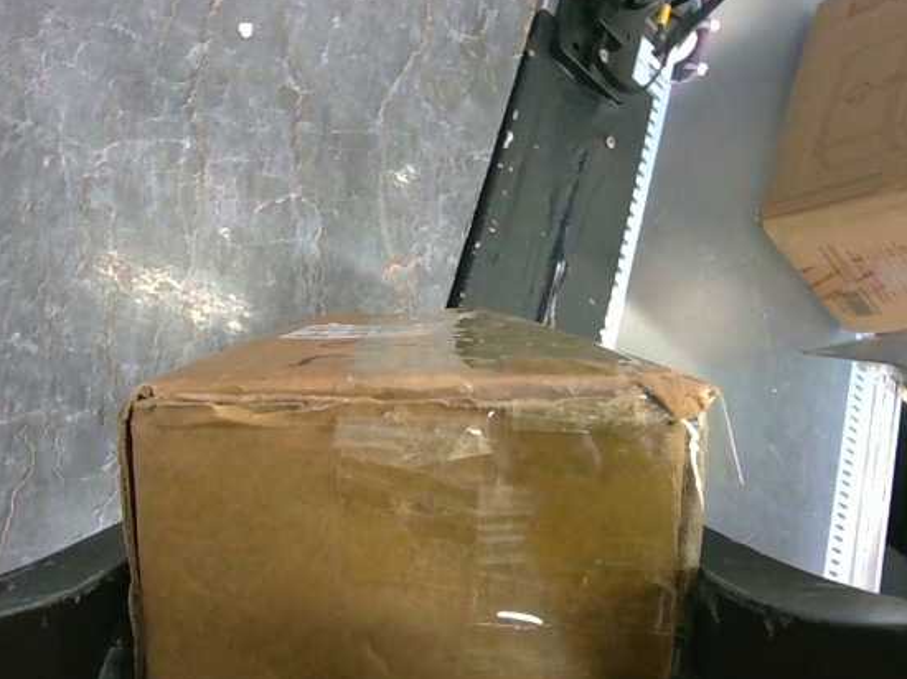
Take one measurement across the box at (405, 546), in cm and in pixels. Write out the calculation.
Physical span ≈ 7.0 cm
Opposite edges: (129, 546), (698, 546)
Span in pixels = 698 - 129 = 569 px
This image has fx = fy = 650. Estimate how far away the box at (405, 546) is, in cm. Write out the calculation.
Depth = focal length * physical span / span in pixels = 650 * 7.0 / 569 = 8.0 cm
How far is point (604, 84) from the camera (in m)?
0.428
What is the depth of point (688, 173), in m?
0.489
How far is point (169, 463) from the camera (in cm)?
7.6
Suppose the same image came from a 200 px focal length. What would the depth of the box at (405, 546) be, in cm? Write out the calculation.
Depth = focal length * physical span / span in pixels = 200 * 7.0 / 569 = 2.5 cm
